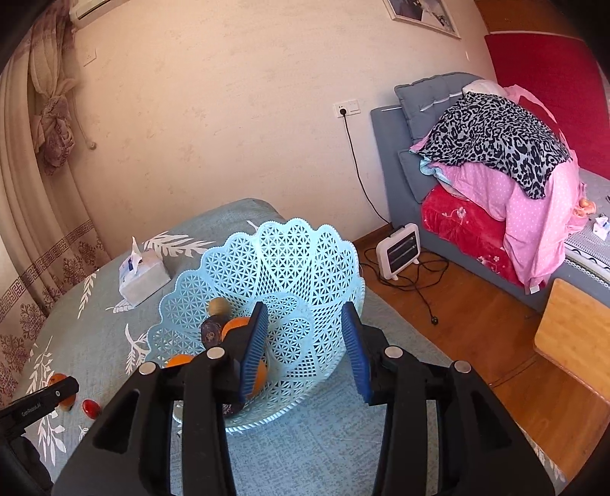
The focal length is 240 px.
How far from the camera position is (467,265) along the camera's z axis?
106.0 centimetres

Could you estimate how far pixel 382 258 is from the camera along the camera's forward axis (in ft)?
3.892

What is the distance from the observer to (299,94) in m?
1.057

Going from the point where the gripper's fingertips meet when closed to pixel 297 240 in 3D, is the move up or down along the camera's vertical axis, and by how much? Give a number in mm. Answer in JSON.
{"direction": "up", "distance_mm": 47}

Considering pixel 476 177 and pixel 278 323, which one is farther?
pixel 476 177

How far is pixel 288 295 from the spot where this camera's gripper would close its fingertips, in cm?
11.6

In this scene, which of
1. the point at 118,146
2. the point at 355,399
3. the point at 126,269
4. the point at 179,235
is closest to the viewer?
the point at 355,399

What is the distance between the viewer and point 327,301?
0.205m

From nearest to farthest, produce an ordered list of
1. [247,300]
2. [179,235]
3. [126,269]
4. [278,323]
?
1. [278,323]
2. [247,300]
3. [126,269]
4. [179,235]

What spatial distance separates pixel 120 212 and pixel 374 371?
4.255 feet

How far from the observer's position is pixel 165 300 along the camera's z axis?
0.745 ft

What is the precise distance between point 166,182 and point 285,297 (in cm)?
105.2

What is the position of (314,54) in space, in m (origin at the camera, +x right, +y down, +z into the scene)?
(0.069, -1.102, 0.982)

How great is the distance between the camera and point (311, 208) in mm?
1332

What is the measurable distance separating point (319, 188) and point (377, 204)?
45.2cm

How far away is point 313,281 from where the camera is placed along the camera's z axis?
0.756 ft

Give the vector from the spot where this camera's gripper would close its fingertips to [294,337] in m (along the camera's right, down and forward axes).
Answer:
(-0.008, 0.041, 0.071)

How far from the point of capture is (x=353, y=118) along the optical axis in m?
1.220

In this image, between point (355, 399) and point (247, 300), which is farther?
point (247, 300)

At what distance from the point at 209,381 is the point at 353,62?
160.0 centimetres

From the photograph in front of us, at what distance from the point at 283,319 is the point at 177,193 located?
1058 millimetres

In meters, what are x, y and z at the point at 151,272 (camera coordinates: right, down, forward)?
(-0.252, 0.037, 0.334)

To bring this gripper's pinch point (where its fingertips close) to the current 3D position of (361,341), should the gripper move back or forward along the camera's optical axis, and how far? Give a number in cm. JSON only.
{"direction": "back", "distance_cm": 4.4}

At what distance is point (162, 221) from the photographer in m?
1.036

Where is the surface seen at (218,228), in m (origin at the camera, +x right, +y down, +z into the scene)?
(-0.179, -0.047, 0.481)

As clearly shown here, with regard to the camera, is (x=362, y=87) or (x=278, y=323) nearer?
(x=278, y=323)

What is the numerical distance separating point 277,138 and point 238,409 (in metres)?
1.203
